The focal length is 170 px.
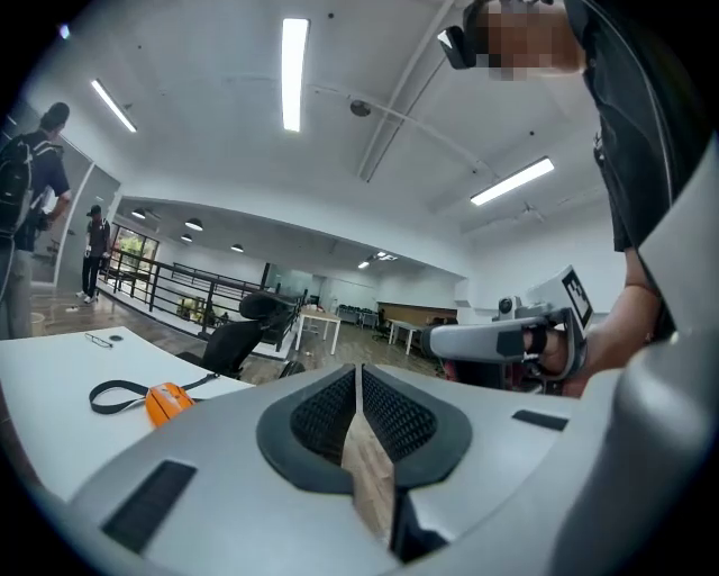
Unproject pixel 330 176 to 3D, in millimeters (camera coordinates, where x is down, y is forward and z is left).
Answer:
(-1961, 2802, 529)

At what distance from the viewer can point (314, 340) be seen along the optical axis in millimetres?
3919

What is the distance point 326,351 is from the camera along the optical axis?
3.31m

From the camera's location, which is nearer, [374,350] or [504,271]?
[504,271]

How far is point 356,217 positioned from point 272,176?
170.7cm

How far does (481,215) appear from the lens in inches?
112.53

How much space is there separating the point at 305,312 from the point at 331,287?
7.201ft

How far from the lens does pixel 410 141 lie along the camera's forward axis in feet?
6.30

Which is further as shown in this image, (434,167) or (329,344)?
(329,344)

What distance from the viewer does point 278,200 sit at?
98.86 inches

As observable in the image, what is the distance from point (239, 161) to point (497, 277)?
5428 mm

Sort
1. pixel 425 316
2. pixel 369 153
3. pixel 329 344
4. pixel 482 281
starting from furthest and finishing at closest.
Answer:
pixel 425 316
pixel 329 344
pixel 482 281
pixel 369 153

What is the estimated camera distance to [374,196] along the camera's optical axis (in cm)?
299.7

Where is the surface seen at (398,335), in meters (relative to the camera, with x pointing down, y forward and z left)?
(1.922, 5.797, -1.385)

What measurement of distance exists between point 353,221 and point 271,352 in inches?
100.35

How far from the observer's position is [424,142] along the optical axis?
1883 mm

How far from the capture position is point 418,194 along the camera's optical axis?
117.03 inches

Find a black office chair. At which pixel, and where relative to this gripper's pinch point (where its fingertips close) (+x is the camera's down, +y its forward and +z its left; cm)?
[243, 333], offset (16.1, 49.7, 49.2)
